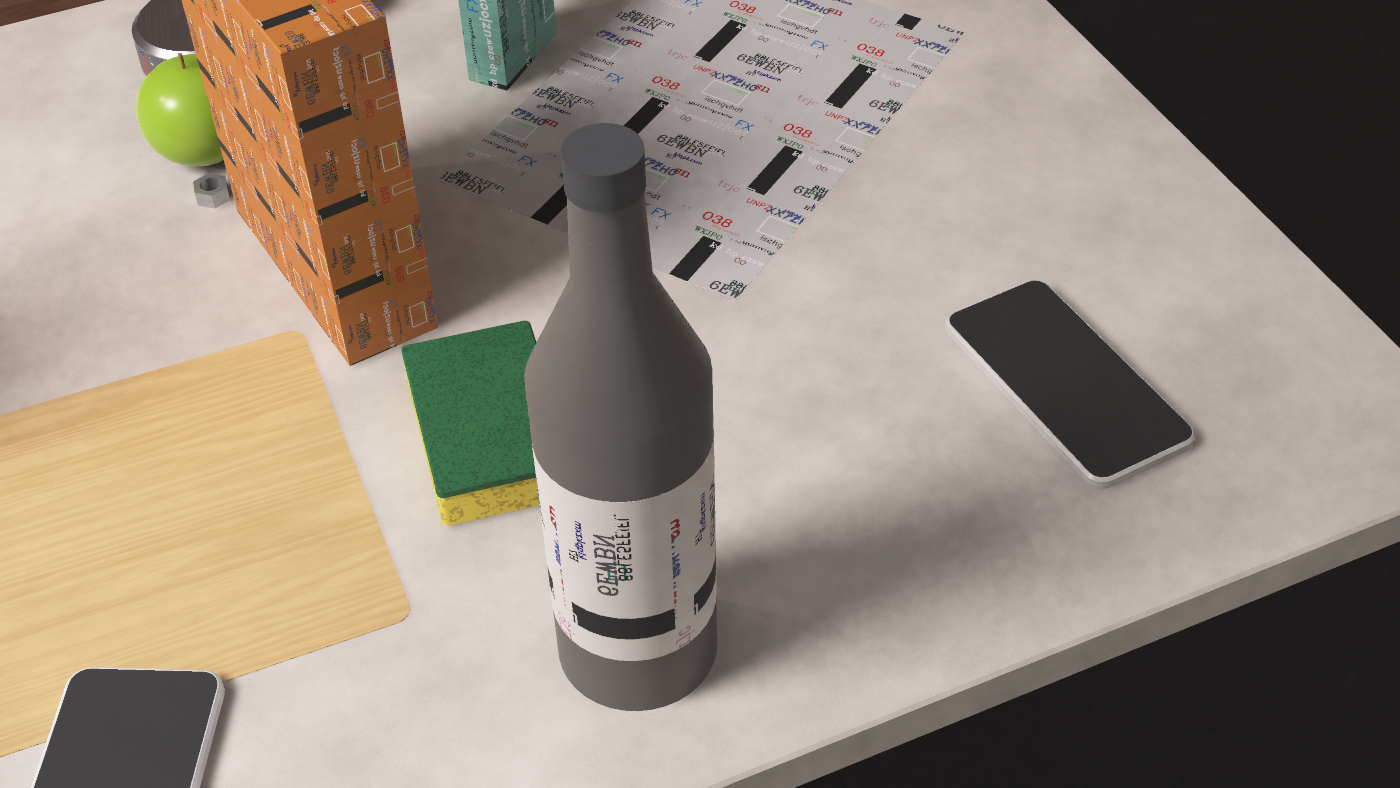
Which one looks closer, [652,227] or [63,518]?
[63,518]

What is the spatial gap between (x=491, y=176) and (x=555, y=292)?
0.113 meters

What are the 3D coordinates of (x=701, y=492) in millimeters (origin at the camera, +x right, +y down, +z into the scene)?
(1, 41, 764)

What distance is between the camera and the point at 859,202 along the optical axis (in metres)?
1.094

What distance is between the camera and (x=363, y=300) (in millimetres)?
981

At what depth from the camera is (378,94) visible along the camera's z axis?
0.901 meters

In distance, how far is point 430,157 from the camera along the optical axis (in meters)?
1.130

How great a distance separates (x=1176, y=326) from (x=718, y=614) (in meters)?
0.321

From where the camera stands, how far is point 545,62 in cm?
119.5

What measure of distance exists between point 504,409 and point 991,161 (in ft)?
1.186

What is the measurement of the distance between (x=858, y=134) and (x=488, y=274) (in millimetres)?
253

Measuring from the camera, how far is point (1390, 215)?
8.075ft

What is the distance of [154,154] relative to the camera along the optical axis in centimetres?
113.7

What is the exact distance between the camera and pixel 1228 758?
1887mm

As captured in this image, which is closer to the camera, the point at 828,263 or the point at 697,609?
the point at 697,609

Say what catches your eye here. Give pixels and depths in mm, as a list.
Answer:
- phone (1070,384): 976 mm

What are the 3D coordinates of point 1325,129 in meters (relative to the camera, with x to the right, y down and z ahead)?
(0.884, -0.374, 2.590)

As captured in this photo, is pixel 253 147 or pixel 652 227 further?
pixel 652 227
